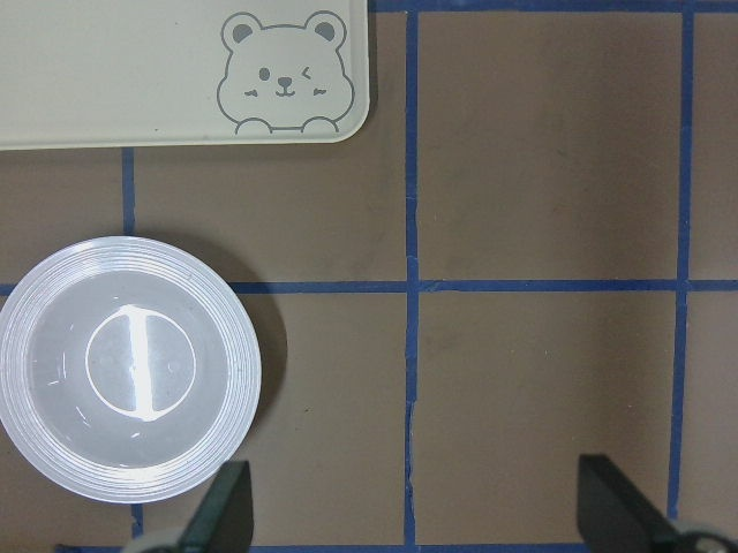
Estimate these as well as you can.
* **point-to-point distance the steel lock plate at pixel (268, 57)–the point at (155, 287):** not found
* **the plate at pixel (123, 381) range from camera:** 47.1 cm
